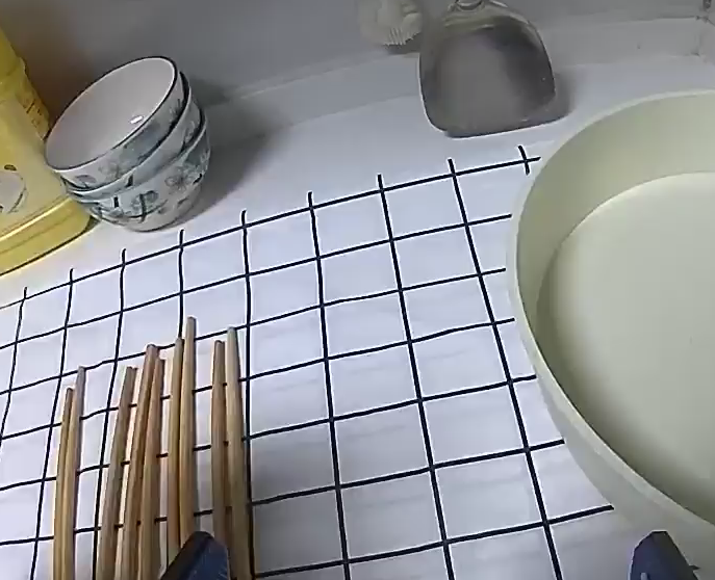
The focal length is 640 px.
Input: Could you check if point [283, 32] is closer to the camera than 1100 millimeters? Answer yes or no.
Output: yes
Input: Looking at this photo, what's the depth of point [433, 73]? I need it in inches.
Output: Estimated at 17.0 inches.
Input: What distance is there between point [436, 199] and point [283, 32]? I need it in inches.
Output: My estimate is 7.9 inches.
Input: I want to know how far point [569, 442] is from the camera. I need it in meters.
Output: Estimated at 0.242 meters.
